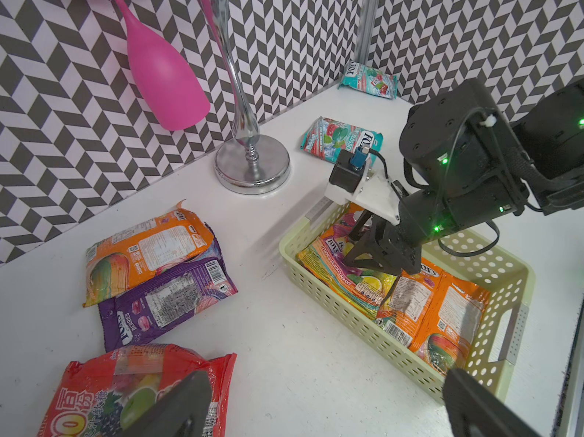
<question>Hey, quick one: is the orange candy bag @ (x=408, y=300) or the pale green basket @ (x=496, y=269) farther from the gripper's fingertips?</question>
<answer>pale green basket</answer>
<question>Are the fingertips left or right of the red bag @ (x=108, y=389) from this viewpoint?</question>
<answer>right</answer>
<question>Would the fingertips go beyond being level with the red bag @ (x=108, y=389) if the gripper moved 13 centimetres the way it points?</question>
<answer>yes</answer>
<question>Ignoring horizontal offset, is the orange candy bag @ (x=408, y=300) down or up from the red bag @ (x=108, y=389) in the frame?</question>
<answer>up</answer>
